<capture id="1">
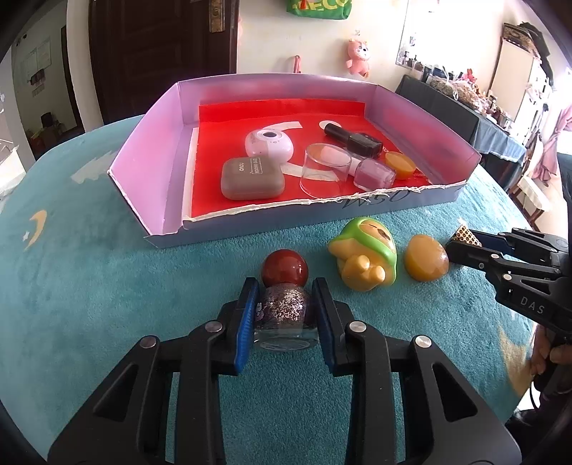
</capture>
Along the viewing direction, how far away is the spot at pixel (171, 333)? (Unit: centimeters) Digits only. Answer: 10.1
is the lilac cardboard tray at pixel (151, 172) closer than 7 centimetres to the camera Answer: no
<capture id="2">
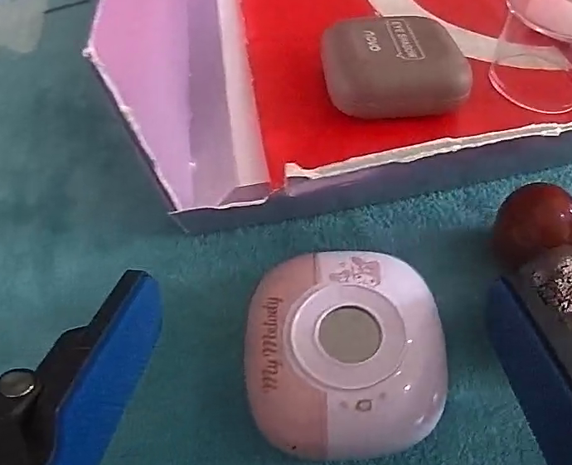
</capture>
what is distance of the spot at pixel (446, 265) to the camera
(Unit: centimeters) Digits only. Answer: 13.8
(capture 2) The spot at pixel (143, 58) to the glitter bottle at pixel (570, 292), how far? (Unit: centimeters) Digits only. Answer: 12.2
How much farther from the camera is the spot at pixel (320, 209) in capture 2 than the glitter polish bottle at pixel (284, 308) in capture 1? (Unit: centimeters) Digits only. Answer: 4.8
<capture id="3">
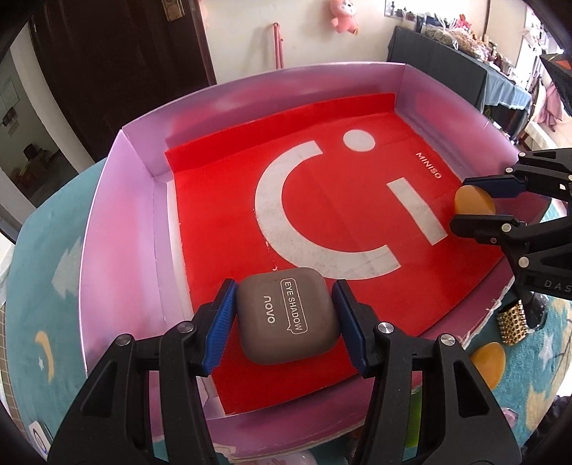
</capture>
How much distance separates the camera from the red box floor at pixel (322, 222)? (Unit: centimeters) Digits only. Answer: 15.3
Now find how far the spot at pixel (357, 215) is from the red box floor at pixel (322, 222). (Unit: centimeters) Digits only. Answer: 2.7
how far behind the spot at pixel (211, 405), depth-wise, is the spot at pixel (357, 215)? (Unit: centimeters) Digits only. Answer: 6.2
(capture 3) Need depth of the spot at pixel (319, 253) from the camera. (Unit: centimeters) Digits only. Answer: 14.1
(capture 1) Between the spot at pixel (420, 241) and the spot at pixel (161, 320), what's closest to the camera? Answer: spot at pixel (161, 320)
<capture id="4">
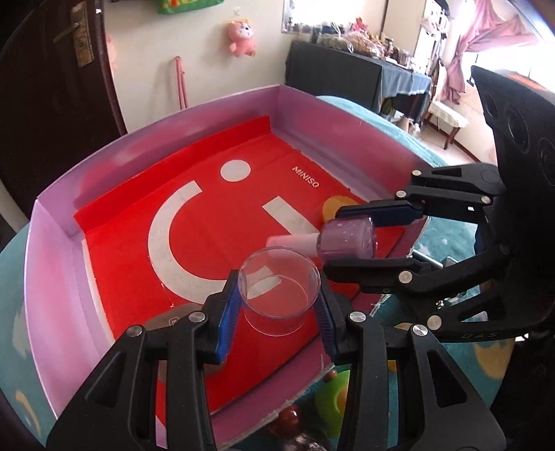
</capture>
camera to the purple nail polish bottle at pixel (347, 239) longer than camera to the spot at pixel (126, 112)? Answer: no
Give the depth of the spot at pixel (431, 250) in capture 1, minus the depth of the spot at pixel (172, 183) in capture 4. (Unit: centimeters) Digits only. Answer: -6.9
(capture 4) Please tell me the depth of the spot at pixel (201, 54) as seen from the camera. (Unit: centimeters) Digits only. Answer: 79.6
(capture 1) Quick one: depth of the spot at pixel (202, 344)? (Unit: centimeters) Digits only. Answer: 6.3
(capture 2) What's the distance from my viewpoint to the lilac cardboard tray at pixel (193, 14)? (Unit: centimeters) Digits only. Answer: 21.1
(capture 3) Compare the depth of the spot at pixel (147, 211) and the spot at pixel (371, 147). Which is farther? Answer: spot at pixel (371, 147)
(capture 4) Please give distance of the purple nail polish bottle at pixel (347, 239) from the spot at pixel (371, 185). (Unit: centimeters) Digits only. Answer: 12.0
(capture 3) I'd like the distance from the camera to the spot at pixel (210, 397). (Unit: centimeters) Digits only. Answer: 9.6
